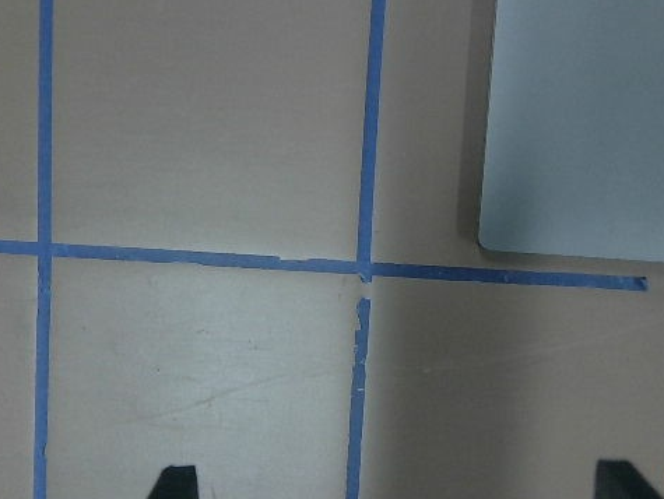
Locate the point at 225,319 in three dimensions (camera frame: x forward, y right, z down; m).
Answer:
(0.491, -0.080, 0.053)

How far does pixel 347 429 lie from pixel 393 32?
0.296 metres

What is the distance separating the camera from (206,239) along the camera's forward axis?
0.486m

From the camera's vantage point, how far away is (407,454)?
49.4 centimetres

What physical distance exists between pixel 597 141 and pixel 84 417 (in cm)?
43.4

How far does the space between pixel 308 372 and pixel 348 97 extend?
20.7 cm

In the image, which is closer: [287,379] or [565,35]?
[565,35]

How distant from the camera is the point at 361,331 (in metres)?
0.487

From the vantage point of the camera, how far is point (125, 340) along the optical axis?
0.497m

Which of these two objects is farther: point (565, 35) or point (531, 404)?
point (531, 404)

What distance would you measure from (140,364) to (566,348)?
0.321 m

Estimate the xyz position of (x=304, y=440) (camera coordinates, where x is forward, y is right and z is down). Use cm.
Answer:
(49.7, -2.1, 14.6)

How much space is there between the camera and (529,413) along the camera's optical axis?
485 millimetres

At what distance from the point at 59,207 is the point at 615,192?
40.8 centimetres

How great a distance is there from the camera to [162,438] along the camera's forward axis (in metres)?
0.503

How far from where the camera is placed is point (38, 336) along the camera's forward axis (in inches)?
19.69

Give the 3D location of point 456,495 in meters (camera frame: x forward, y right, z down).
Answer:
(0.494, 0.095, 0.188)

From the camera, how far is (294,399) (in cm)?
49.4

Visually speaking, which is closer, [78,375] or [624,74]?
[624,74]

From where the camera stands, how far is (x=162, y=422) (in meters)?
0.502

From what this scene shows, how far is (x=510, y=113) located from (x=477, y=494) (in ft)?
0.936
